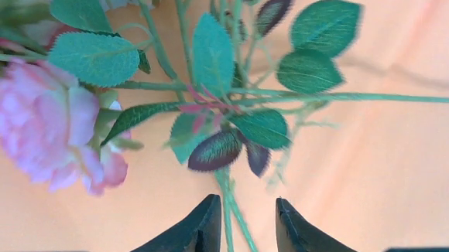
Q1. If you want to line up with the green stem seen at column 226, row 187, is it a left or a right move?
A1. That's left.

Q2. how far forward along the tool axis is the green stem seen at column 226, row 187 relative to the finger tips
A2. About 5.3 centimeters.

